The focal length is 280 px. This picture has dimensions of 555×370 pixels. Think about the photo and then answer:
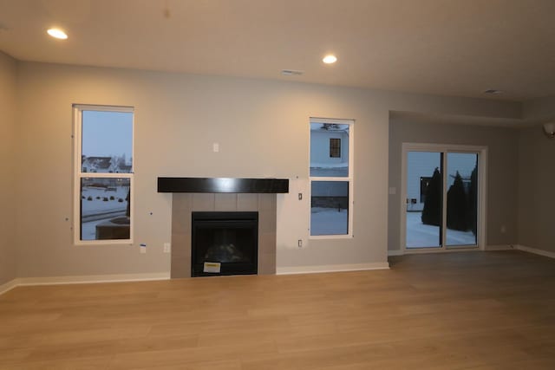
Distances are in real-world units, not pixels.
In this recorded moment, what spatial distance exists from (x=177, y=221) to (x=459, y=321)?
327cm

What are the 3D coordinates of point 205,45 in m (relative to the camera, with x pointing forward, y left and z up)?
(2.83, 0.74, 1.43)

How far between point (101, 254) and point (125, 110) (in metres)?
1.85

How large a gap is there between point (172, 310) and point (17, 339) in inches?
45.5

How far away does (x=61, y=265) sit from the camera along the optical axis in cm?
338

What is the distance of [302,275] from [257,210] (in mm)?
1079

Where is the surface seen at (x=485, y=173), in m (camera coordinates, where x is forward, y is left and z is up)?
(5.40, -4.05, 0.22)

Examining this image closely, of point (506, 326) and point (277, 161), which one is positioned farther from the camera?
point (277, 161)

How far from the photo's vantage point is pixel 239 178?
12.1 feet

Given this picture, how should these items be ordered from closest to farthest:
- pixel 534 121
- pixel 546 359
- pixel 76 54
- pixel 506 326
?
pixel 546 359 < pixel 506 326 < pixel 76 54 < pixel 534 121

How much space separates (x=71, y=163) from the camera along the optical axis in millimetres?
3402

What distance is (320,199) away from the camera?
13.4 feet

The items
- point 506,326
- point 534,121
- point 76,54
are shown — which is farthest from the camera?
point 534,121

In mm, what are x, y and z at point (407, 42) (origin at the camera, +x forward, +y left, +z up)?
(2703, -1265, 1396)

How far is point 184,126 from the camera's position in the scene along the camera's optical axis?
143 inches

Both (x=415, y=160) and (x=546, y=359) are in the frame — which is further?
(x=415, y=160)

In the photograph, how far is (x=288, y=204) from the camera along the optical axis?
3.89 metres

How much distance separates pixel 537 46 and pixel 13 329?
5.50 meters

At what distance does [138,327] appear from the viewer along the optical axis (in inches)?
95.0

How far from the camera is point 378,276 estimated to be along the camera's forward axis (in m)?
3.79

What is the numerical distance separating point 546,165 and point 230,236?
19.2ft

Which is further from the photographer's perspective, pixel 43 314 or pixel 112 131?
pixel 112 131

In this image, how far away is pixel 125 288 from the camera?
324cm
